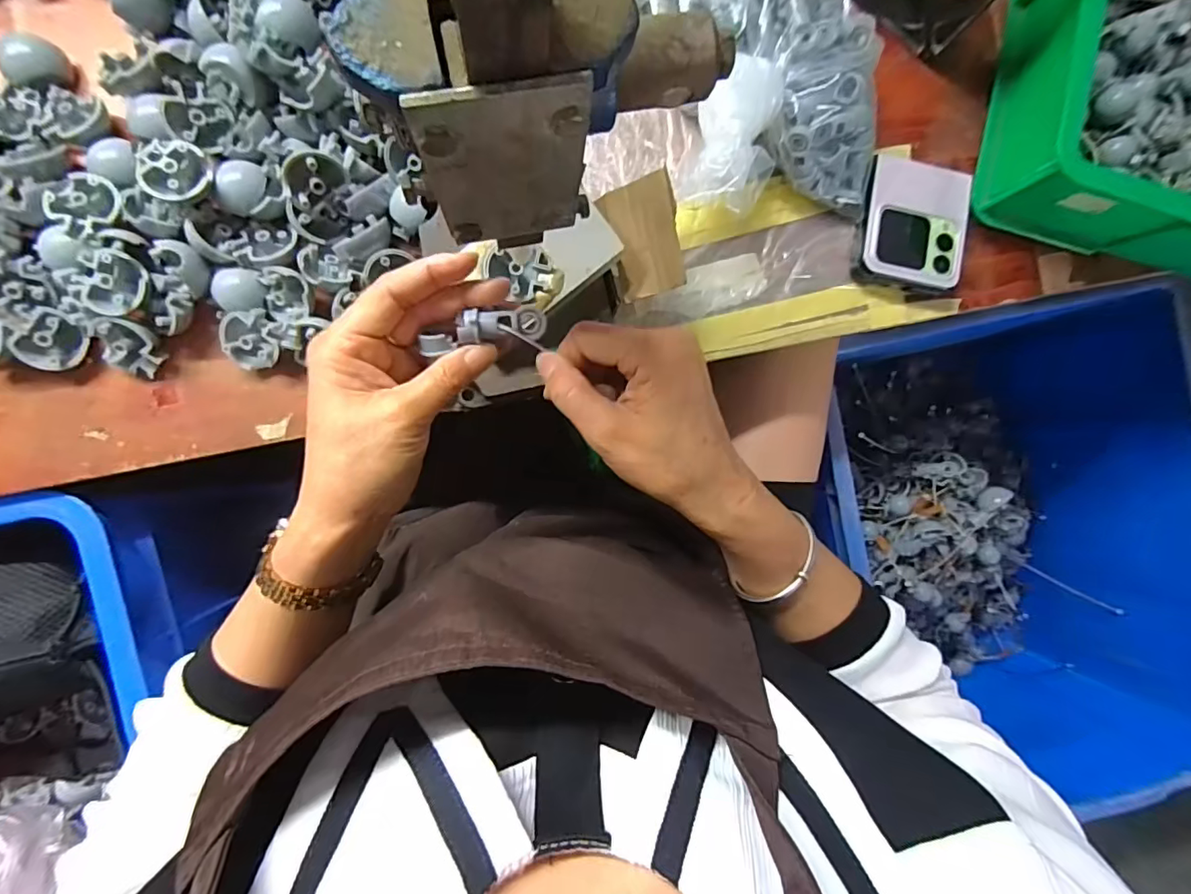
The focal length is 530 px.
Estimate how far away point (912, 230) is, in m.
0.382
